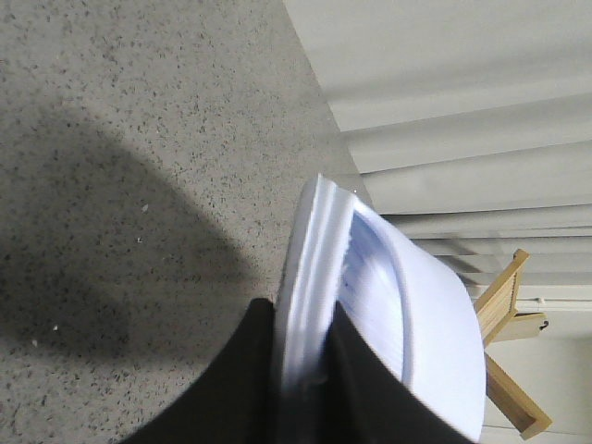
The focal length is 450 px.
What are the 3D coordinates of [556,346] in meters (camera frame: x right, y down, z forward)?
(0.955, 0.525, 1.693)

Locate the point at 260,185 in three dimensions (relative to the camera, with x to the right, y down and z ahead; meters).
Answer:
(-0.032, -0.016, 0.399)

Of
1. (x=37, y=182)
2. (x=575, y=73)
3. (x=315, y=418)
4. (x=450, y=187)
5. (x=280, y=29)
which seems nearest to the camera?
(x=315, y=418)

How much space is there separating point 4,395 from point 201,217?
0.508ft

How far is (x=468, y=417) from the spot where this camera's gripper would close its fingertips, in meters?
0.060

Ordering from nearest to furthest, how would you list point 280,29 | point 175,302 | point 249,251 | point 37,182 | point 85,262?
point 37,182 → point 85,262 → point 175,302 → point 249,251 → point 280,29

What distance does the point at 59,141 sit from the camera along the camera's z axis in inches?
8.04

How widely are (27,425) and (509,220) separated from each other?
0.901 m

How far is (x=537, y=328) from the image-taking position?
155.2cm

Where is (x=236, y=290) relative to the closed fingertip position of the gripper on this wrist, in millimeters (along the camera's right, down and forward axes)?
(-46, 34, 233)

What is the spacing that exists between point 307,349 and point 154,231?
189 mm

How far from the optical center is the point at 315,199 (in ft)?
0.361

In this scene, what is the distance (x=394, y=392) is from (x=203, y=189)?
0.835 feet

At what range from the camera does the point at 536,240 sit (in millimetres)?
985

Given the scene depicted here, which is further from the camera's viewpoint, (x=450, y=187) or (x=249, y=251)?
(x=450, y=187)

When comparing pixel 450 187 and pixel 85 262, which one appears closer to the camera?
pixel 85 262

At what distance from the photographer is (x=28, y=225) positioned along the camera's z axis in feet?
0.617

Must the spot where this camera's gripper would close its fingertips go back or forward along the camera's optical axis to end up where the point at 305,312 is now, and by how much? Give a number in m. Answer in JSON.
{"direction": "back", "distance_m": 0.021}

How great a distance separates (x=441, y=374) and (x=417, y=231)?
0.908 meters

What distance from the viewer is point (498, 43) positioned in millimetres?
529

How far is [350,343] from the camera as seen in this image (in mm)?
90

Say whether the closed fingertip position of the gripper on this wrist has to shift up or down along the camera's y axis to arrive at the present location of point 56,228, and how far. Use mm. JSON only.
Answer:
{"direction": "up", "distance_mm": 22}

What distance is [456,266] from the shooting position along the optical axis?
1166mm

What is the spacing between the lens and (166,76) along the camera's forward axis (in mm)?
280

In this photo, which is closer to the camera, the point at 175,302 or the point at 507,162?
the point at 175,302

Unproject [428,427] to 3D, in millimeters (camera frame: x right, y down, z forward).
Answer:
(19, 32, 66)
